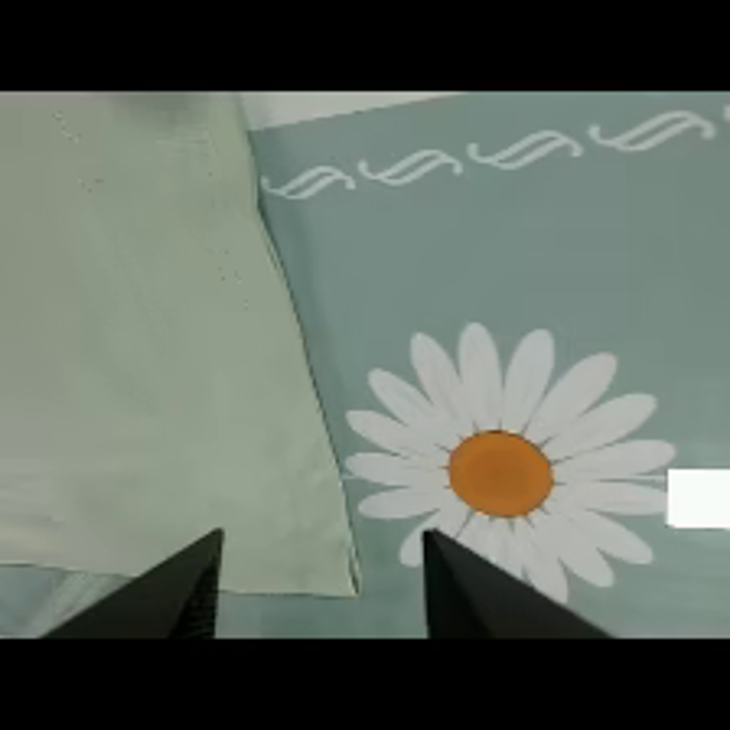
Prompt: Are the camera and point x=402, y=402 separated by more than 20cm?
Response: yep

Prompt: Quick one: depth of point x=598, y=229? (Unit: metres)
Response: 0.23m or so.

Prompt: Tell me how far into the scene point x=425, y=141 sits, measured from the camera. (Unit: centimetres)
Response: About 23cm from the camera.

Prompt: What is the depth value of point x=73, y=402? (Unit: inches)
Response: Roughly 13in from the viewpoint.

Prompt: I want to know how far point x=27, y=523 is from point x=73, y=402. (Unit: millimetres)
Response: ~88mm

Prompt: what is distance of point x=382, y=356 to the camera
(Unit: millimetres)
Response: The depth is 274mm.

